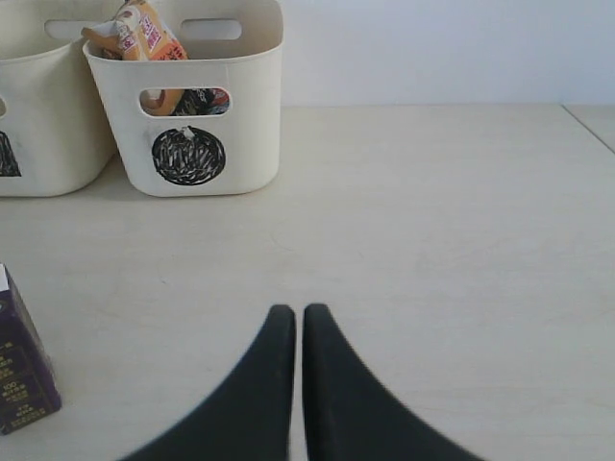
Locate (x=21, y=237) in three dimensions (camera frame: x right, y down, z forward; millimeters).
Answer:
(-259, 25, 435)

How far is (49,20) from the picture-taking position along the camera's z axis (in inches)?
23.77

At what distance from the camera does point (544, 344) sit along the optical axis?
13.08 inches

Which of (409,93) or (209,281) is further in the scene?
(409,93)

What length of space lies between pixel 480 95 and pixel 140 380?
1.849 feet

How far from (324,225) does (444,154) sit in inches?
7.82

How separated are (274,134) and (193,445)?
420mm

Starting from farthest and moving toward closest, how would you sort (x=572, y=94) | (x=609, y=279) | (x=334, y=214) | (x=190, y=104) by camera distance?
(x=572, y=94)
(x=190, y=104)
(x=334, y=214)
(x=609, y=279)

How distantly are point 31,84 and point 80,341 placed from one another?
22.5 cm

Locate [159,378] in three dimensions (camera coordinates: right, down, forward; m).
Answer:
(-0.096, 0.110, 0.312)

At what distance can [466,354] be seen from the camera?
1.066 ft

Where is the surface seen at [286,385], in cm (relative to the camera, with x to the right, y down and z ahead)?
(-0.3, 3.0, 8.1)

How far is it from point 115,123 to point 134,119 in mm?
22

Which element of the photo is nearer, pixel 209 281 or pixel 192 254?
pixel 209 281

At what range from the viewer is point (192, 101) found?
1.650 feet

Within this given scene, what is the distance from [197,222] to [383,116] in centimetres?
31.5

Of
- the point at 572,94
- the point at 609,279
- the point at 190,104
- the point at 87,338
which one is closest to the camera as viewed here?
the point at 87,338

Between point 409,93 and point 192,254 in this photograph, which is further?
point 409,93

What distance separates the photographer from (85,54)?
404 millimetres

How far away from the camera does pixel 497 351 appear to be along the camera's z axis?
327 mm

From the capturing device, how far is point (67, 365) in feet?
1.05

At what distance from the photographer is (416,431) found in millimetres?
66

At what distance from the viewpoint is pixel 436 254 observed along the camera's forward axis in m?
0.41
